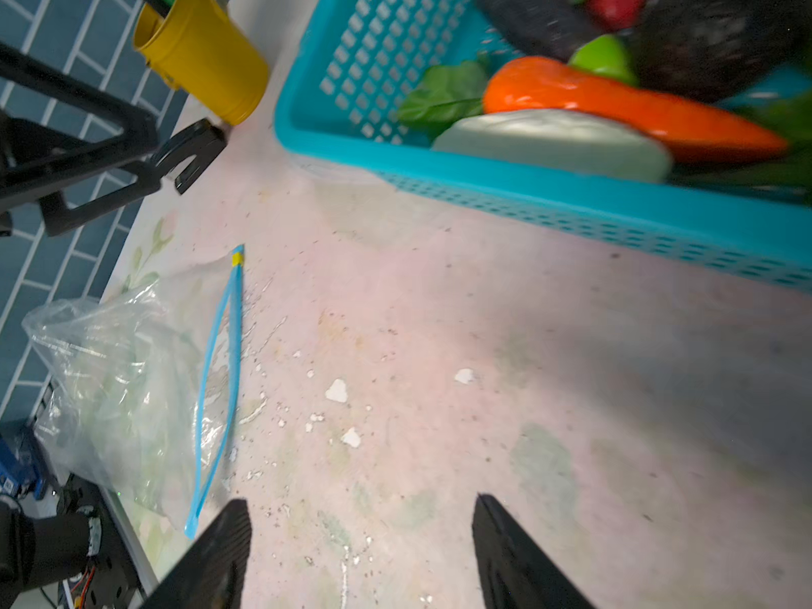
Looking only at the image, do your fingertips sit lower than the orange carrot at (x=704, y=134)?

yes

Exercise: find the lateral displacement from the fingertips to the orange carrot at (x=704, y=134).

17.1 centimetres right

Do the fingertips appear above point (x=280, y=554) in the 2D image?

yes

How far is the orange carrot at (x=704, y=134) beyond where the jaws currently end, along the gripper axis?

approximately 12.3 centimetres

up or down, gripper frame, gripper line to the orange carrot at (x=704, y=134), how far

8.8 centimetres up

